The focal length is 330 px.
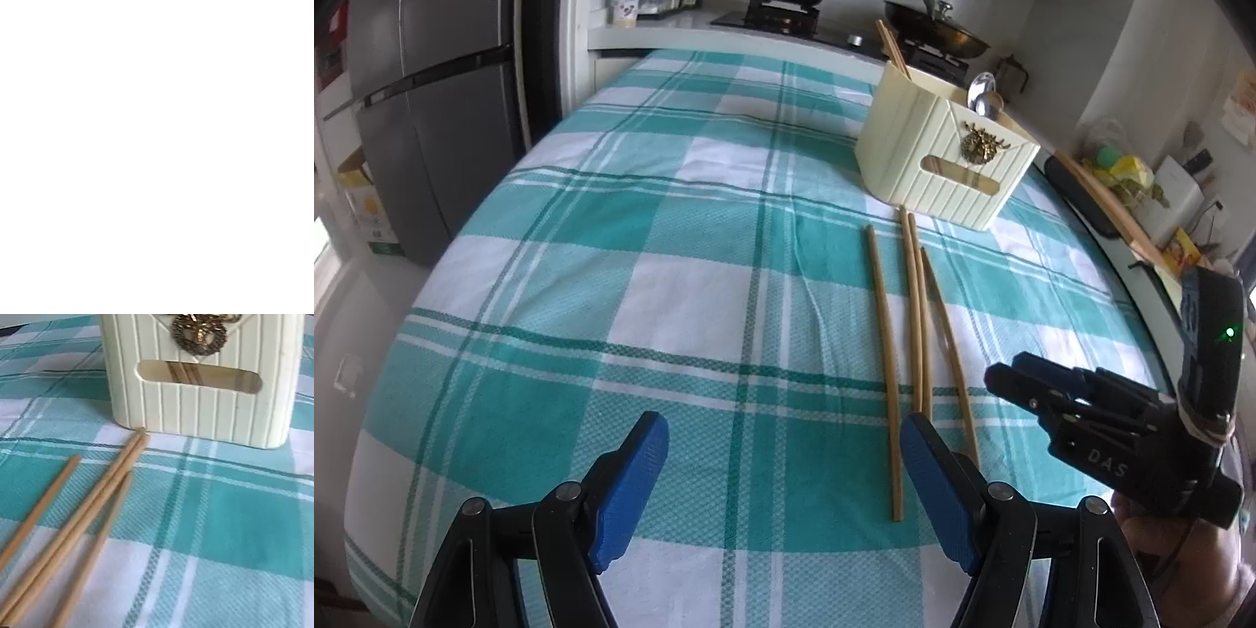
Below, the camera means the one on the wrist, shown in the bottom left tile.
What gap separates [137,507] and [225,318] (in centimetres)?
14.9

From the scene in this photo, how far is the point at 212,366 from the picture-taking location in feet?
0.81

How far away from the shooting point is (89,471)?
246 mm

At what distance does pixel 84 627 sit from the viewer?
14.5 cm

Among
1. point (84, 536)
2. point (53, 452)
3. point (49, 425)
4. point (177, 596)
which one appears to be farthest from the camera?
point (49, 425)

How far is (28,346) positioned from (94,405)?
331mm

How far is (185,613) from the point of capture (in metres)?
0.16

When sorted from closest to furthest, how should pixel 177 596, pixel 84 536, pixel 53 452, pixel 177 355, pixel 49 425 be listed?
pixel 177 596 < pixel 84 536 < pixel 177 355 < pixel 53 452 < pixel 49 425

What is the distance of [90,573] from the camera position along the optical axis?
17.2 centimetres

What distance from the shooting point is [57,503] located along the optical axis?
0.22m

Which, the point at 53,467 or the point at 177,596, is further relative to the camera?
the point at 53,467

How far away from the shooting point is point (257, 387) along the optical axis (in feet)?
0.79

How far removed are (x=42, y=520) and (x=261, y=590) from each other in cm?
14.5

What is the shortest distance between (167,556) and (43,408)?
0.750ft

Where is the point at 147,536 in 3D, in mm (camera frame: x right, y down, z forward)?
(-5, 39, 195)

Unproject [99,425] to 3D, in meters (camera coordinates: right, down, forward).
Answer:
(-0.051, -0.042, 0.299)

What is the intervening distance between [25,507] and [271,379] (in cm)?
20.7

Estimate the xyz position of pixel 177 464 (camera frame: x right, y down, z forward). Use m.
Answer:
(0.016, -0.005, 0.252)

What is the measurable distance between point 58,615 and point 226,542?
108mm

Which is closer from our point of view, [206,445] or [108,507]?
[108,507]

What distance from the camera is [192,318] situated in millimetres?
217

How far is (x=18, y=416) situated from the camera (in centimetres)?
32.5

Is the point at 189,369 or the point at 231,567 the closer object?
the point at 231,567
